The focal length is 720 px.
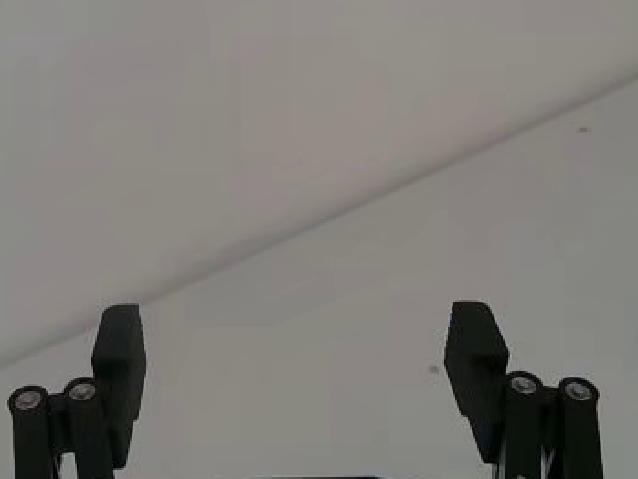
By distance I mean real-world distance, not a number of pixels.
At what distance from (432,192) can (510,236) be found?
0.282 ft

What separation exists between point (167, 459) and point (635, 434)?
21.5cm

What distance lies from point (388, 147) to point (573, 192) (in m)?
0.130

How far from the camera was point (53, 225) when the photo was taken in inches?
16.44

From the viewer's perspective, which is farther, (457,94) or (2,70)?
(457,94)

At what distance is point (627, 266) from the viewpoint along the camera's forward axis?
42.3cm

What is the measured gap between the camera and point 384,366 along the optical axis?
0.386 m

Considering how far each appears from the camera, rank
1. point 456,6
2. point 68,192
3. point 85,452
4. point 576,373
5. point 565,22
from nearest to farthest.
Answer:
point 85,452, point 576,373, point 68,192, point 456,6, point 565,22

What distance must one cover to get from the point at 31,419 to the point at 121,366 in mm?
21

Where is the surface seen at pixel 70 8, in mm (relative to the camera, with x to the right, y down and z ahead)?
(-132, -123, 373)

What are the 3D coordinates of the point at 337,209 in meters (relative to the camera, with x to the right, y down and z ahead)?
(0.013, -0.022, 0.526)

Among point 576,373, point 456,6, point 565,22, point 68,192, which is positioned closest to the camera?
point 576,373

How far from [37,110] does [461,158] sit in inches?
12.89

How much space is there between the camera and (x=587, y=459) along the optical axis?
135mm

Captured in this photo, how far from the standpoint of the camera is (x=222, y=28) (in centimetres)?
42.2

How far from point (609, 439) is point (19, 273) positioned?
327 mm

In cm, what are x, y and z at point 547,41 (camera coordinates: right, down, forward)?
(17.9, -15.6, 57.9)

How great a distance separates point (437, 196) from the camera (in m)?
0.537

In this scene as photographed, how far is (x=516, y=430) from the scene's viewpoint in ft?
0.464

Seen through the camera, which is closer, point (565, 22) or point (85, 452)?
point (85, 452)

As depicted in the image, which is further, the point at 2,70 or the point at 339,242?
the point at 339,242

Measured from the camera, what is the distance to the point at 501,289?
42.6 centimetres

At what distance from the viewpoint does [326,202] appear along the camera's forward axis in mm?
517
